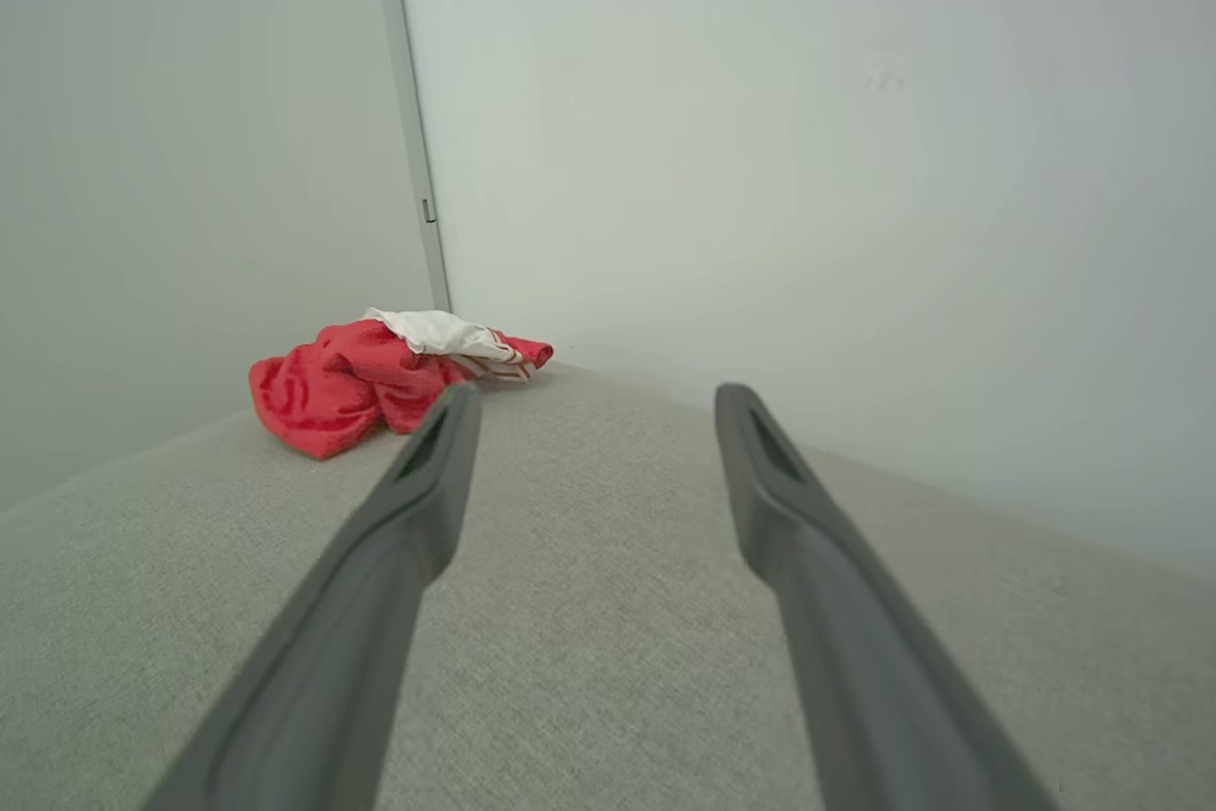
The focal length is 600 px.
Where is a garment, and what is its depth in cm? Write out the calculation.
Location: (352, 381)
Edge pixels: (256, 414), (448, 355)
Apparent size = √((448 - 256)² + (414 - 355)²) = 201 px
True size ≈ 14.9 cm
Depth = focal length · true size / apparent size = 600 · 14.9 / 201 = 44.5 cm
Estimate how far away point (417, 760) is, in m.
0.22
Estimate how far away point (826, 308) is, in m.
0.56
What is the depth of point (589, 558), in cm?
31.8
